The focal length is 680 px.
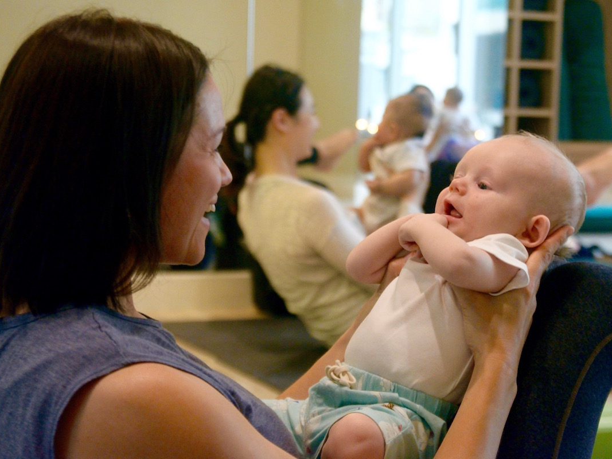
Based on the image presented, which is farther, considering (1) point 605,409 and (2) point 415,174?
(2) point 415,174

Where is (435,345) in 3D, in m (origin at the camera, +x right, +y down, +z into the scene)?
(0.19, 0.17, 0.98)

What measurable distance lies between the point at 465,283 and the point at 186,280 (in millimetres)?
2679

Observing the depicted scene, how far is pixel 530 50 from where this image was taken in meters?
5.52

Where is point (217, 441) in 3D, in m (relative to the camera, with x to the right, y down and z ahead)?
(-0.09, 0.21, 0.67)

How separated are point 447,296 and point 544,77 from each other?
510 cm

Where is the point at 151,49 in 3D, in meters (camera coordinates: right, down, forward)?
(-0.17, -0.19, 0.73)

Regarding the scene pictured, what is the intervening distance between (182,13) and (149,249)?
53.9 inches

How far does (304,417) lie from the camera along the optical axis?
1.03 meters

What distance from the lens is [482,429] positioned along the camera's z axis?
0.85m

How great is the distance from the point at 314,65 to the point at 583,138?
3.32m

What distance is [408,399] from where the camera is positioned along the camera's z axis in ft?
3.20

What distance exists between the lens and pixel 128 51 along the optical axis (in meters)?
0.71

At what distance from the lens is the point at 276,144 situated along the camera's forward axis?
2.73 m

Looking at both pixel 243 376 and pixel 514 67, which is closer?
pixel 243 376

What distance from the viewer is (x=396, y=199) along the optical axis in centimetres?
269

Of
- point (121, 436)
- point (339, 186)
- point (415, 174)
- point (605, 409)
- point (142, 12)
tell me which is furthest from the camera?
point (339, 186)

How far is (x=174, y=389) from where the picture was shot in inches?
26.1

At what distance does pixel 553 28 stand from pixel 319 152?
9.77 feet

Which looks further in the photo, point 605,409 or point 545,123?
point 545,123

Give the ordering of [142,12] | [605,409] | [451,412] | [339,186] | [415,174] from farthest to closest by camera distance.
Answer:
[339,186]
[415,174]
[142,12]
[605,409]
[451,412]

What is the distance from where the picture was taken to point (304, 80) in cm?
286

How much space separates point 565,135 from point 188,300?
3.80 metres
